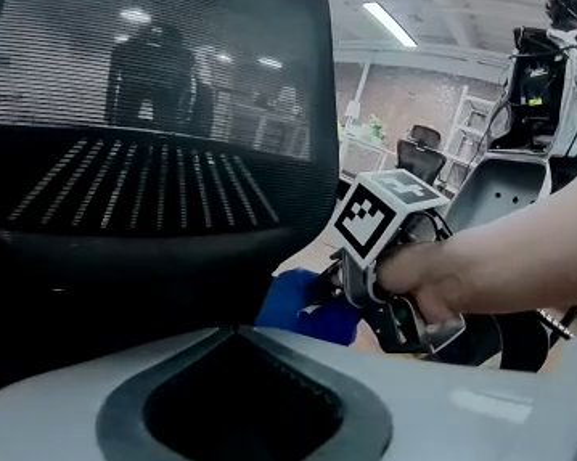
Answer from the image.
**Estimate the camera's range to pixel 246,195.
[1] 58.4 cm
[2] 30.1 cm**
[2]

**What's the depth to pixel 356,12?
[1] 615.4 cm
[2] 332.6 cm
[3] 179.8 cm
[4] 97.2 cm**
[2]

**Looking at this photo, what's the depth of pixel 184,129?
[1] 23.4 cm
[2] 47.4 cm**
[1]

